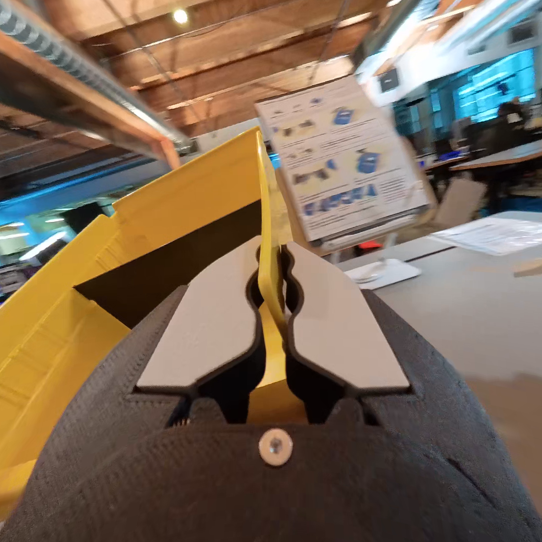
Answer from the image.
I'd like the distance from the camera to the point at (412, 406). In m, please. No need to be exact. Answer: 0.06 meters
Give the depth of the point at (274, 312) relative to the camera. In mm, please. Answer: 106 millimeters
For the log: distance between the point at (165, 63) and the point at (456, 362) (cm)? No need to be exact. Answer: 503 centimeters
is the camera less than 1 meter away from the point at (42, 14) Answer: nope
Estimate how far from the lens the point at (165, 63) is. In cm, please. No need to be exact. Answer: 390 centimeters
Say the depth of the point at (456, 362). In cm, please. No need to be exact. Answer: 36 centimeters
